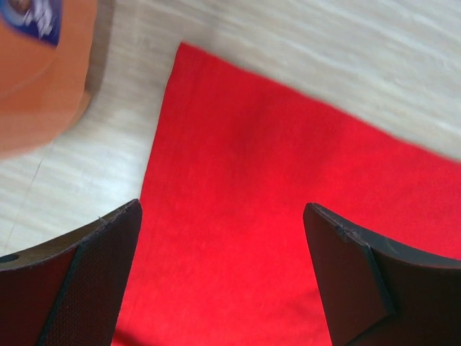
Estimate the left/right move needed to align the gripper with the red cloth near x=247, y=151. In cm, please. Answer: 1.7 cm to the right
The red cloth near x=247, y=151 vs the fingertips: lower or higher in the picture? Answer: higher
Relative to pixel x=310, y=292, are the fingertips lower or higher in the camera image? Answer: higher
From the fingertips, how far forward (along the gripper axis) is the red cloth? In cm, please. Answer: 7.9 cm
